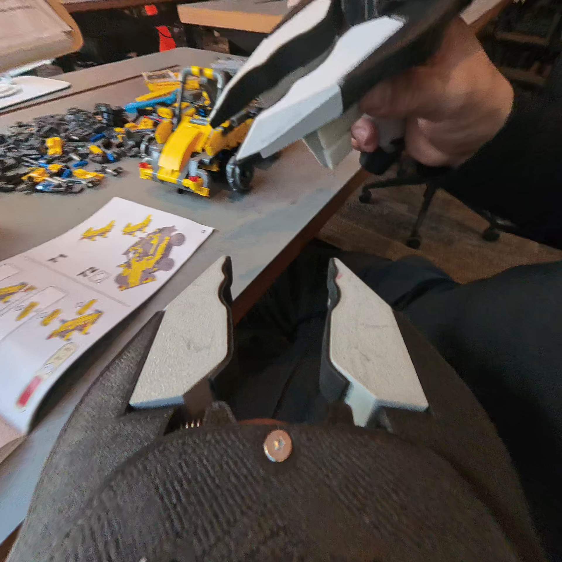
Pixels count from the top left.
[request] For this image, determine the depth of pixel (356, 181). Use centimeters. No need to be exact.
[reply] 30
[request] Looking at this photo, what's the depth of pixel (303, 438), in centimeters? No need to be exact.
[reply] 5
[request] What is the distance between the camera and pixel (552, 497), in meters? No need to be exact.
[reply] 0.08
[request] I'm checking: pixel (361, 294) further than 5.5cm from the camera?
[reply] Yes.
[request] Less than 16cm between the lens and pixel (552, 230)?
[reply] No.
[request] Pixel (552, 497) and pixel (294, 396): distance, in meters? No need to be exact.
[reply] 0.17
